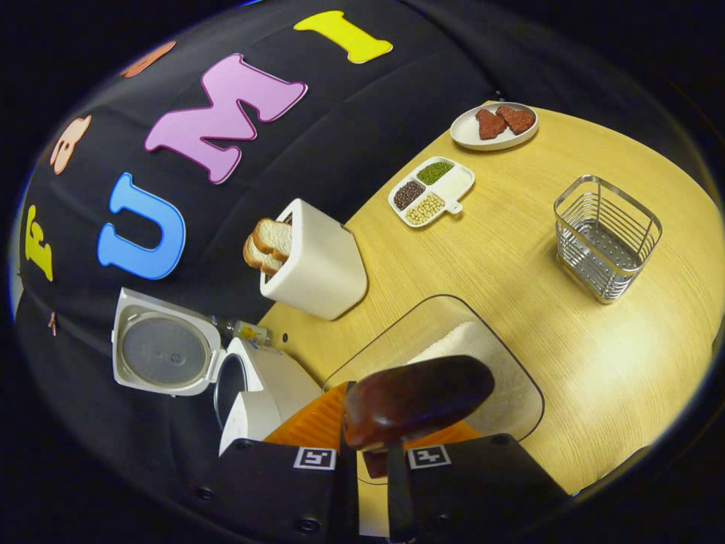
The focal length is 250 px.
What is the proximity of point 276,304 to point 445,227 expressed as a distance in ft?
1.782

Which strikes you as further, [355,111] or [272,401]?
[355,111]

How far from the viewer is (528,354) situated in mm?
204

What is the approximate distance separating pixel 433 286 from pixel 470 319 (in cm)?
8.7

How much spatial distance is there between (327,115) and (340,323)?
1.878 ft

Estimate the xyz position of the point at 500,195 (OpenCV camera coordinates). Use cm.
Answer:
(21.4, -13.8, 31.8)

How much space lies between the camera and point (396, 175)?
1.798 ft

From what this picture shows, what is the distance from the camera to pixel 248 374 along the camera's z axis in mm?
293

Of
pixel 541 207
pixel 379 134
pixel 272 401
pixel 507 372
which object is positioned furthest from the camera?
pixel 379 134

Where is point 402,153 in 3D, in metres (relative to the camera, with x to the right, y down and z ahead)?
(0.116, -0.393, 0.626)

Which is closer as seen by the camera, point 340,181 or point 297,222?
point 297,222

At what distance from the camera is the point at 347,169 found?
607mm

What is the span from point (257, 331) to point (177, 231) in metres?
0.390

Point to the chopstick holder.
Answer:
[605,236]

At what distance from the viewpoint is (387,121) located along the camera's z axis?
55.2 centimetres

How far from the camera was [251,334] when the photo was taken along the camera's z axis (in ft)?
1.908

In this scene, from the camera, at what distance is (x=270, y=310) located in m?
0.712

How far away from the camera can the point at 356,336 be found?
1.351ft
